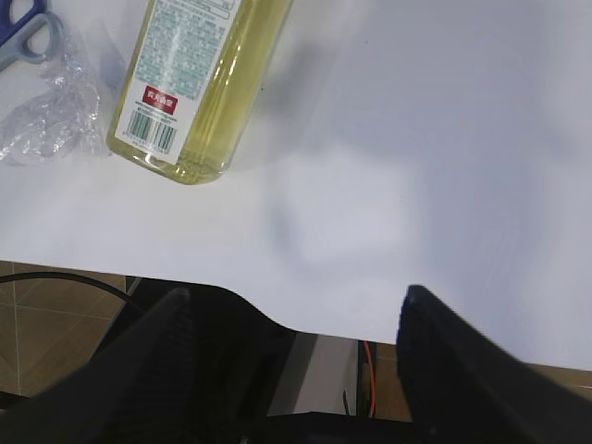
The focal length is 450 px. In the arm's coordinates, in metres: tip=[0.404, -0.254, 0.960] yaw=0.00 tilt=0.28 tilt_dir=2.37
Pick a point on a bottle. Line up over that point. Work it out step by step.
Bottle: pixel (199, 82)
Going straight down, the gripper lands at: (345, 183)
Offset right in the picture ≈ -0.070 m
Offset up in the picture ≈ 0.060 m
Picture right, in the arm's axes = (cos(yaw), sin(yaw)) = (cos(0.00), sin(0.00)) = (1.000, 0.000)
Picture up, in the arm's axes = (-sin(yaw), cos(yaw)) = (0.000, 1.000)
Move = offset right * picture right + offset up * picture up = -0.070 * (1.000, 0.000) + 0.060 * (0.000, 1.000) = (-0.070, 0.060) m
New position = tip + move = (0.404, -0.254) + (-0.070, 0.060) = (0.334, -0.194) m
Distance to move = sqrt((-0.070)^2 + 0.060^2) = 0.092 m
Lined up to begin with (within 0.02 m)? 0.092 >= 0.02, so no
